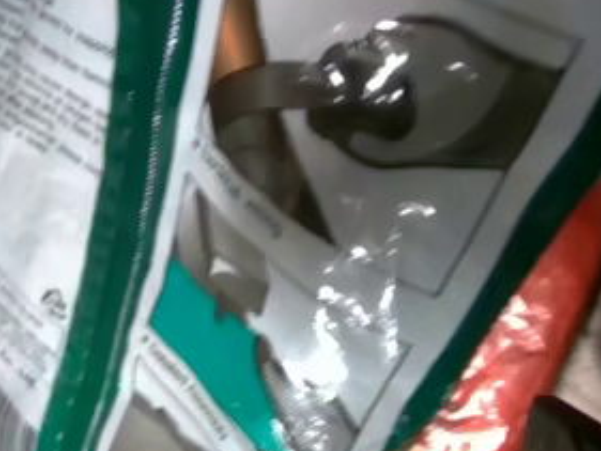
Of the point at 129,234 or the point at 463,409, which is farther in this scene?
the point at 129,234

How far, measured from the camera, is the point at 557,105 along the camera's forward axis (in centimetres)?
8.3

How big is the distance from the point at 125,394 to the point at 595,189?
106mm

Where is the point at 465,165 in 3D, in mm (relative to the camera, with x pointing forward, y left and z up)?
(90, -20, 8)

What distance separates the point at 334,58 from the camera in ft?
0.308

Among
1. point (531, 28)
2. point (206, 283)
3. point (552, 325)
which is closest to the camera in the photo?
point (531, 28)

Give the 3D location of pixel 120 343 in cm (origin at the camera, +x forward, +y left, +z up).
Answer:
(14.6, 3.9, -2.5)

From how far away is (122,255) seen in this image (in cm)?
13.8

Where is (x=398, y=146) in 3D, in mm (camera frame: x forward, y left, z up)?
(93, -13, 10)

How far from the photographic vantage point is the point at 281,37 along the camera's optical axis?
98mm

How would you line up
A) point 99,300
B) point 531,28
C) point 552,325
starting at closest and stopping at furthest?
1. point 531,28
2. point 552,325
3. point 99,300

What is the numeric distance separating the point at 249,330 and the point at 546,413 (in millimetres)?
48

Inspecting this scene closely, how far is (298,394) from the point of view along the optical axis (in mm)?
116

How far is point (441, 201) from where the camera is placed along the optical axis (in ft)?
0.303

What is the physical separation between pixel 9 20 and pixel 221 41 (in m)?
0.064

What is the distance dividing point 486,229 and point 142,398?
0.288ft

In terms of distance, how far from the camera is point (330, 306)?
107 mm

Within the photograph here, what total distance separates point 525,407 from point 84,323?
94mm

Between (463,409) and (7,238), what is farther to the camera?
(7,238)

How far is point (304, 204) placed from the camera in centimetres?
10.4

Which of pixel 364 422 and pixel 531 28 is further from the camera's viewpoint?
pixel 364 422

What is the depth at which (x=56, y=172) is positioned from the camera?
146mm

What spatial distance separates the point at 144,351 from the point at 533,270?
7.9 centimetres
